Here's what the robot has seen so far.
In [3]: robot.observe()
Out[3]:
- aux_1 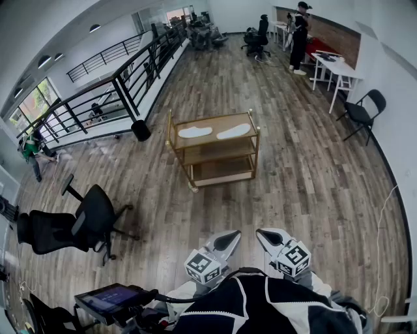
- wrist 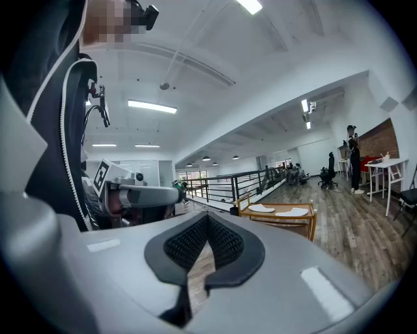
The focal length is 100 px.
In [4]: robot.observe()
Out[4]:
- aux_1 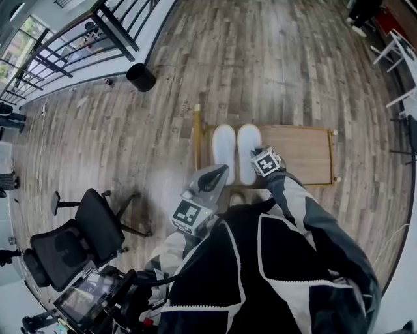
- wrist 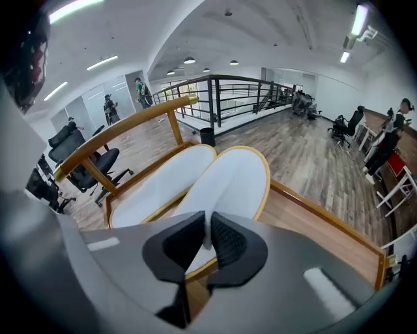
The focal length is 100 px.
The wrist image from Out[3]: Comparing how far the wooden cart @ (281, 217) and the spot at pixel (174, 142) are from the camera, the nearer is the wooden cart @ (281, 217).
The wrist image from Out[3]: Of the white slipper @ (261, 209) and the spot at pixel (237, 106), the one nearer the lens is the white slipper @ (261, 209).
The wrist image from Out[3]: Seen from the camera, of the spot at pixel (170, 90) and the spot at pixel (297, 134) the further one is the spot at pixel (297, 134).
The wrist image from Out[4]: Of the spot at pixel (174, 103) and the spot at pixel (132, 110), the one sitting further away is the spot at pixel (132, 110).
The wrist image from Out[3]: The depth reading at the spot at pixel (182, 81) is 2.20 m.
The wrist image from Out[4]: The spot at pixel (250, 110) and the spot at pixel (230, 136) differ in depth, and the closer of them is the spot at pixel (230, 136).
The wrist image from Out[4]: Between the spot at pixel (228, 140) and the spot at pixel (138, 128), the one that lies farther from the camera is the spot at pixel (138, 128).
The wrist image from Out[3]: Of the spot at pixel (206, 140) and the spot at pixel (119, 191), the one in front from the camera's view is the spot at pixel (119, 191).
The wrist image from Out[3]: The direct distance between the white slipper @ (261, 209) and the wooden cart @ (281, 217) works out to 0.23 m.
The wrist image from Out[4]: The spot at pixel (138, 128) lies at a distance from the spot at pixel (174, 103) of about 3.67 m.
